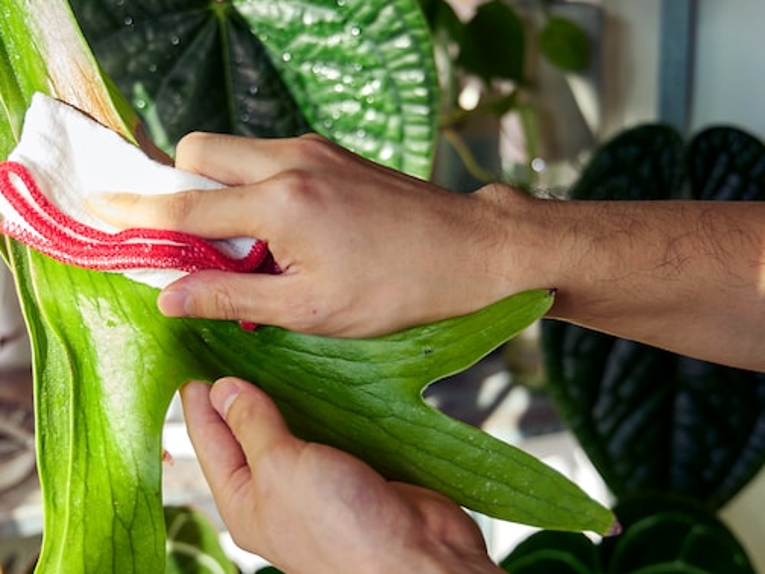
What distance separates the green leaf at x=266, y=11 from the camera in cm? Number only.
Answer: 100.4
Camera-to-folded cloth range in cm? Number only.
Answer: 76.6
